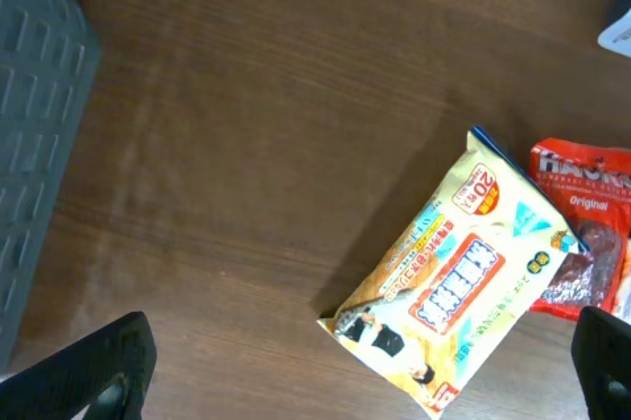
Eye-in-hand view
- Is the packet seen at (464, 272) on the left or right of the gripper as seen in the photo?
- Right.
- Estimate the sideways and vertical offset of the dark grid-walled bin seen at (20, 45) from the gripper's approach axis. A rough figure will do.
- Left: 19cm, then up: 4cm.
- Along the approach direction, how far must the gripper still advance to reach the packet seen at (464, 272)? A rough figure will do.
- Approximately 21cm.
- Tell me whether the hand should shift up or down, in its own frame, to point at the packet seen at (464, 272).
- Down.
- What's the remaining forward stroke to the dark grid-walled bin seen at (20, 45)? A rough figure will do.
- Approximately 18cm.
